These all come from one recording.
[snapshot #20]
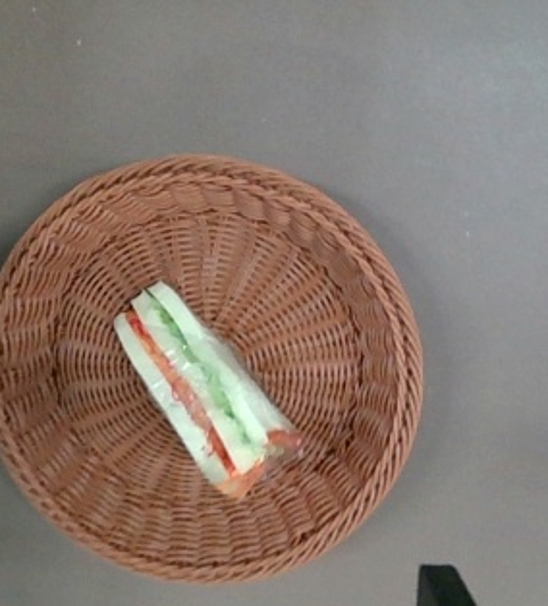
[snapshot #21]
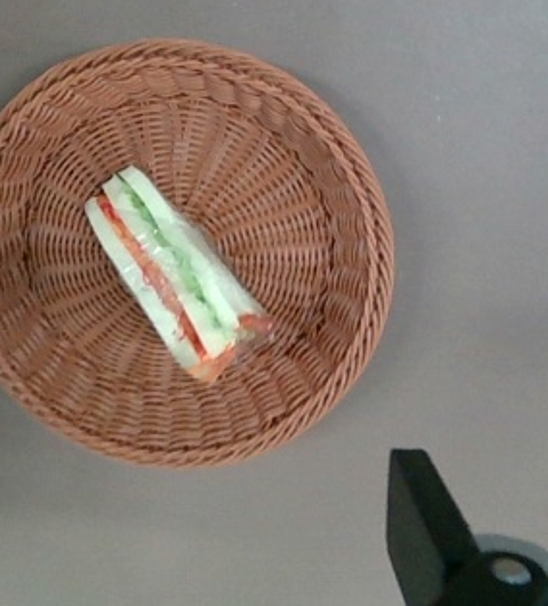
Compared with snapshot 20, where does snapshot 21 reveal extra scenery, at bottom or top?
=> bottom
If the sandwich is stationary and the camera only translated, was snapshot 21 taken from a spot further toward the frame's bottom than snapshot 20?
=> yes
